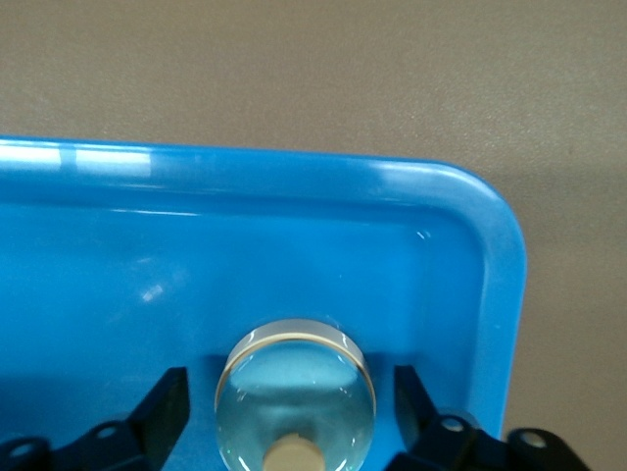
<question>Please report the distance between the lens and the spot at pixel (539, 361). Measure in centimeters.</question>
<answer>I'd estimate 16.2 centimeters.</answer>
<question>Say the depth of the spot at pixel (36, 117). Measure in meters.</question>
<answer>Around 0.143 meters.</answer>
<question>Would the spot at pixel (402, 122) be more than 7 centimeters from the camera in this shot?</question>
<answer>yes</answer>
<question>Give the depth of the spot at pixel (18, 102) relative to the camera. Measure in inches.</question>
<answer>Estimated at 5.6 inches.</answer>
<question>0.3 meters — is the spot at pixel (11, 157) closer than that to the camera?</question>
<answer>yes</answer>
